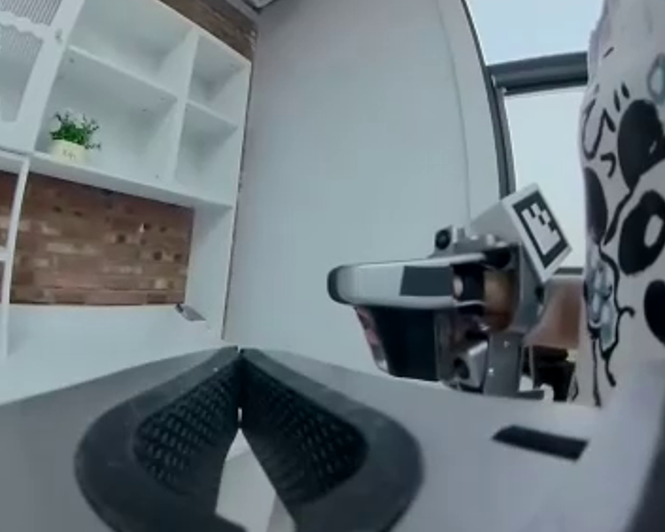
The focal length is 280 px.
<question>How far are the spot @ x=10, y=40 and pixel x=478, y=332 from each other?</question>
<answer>approximately 987mm</answer>
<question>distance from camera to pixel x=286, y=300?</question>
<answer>approximately 1266mm</answer>
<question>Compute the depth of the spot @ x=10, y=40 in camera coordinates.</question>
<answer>approximately 240mm</answer>
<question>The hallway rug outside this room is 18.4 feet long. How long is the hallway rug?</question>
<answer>18.4 feet</answer>
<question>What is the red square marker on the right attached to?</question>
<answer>The marker is black and white, not red; it's on the gripper-like device.</answer>
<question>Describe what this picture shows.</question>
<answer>A tilted view of a room past dark gripper fingers, with a white shelving unit and brick wall on the left, a pale wall in the middle, and another gripper-like device with a black-and-white square marker beside patterned fabric on the right.</answer>
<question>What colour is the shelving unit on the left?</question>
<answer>The shelving unit is white.</answer>
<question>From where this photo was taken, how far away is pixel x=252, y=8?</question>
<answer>approximately 1333mm</answer>
